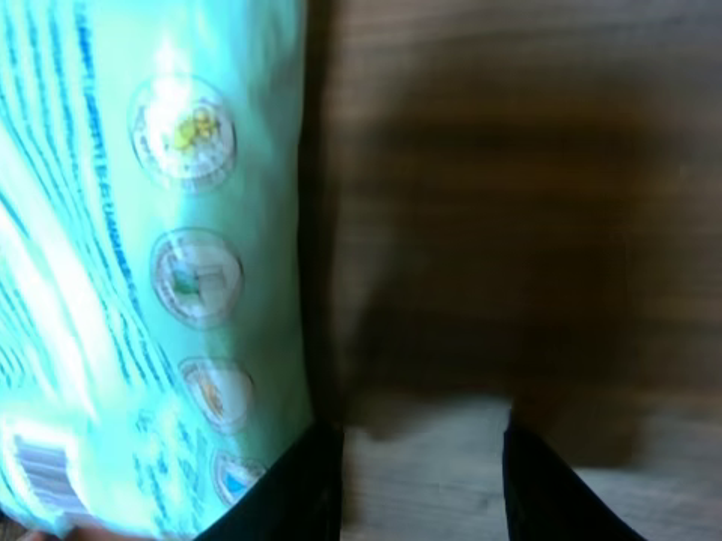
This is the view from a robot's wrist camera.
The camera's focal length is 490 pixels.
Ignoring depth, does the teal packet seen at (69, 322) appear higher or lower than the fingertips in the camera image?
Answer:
higher
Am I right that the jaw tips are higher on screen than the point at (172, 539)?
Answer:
yes
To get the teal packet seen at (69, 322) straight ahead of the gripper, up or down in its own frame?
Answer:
up
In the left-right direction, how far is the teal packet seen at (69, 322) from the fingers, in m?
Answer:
left 0.071 meters
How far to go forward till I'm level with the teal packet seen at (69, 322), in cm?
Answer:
0.9 centimeters
